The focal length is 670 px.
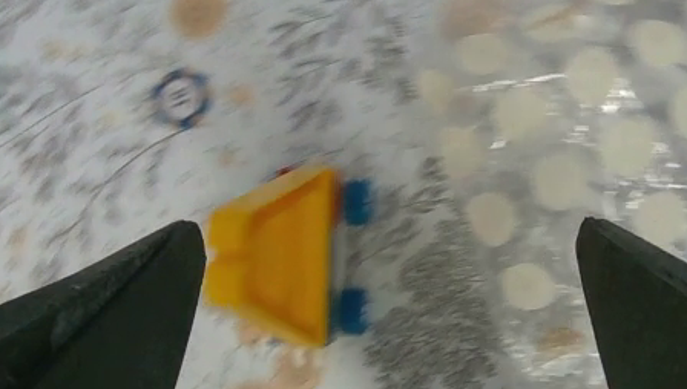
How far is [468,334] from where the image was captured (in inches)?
15.34

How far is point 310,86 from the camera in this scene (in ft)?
1.390

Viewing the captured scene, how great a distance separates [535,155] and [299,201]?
0.129 meters

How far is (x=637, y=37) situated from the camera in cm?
33.6

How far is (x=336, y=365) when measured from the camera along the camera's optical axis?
405mm

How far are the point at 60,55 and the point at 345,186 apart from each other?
225 millimetres

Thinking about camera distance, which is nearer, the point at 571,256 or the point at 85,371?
the point at 85,371

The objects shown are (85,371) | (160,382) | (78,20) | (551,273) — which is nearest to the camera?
(85,371)

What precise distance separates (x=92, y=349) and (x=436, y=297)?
0.311 metres

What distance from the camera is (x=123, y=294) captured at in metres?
0.110

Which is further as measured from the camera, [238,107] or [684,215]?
[238,107]

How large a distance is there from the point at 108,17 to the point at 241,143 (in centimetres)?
13.4

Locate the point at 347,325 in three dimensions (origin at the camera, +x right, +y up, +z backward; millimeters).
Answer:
(3, -74, -385)

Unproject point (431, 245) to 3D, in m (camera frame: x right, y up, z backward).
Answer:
(0.053, -0.030, -0.398)

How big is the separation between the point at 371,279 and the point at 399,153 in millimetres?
78

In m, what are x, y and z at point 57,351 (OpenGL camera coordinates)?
(-0.037, -0.020, -0.090)

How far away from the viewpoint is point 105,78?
45.5 centimetres

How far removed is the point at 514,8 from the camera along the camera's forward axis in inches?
15.71

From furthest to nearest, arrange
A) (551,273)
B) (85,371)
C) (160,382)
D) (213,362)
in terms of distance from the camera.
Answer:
(213,362), (551,273), (160,382), (85,371)

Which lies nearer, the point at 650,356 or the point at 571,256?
the point at 650,356

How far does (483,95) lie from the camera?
1.149 feet

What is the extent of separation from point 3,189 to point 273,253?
0.274 m

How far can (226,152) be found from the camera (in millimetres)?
432
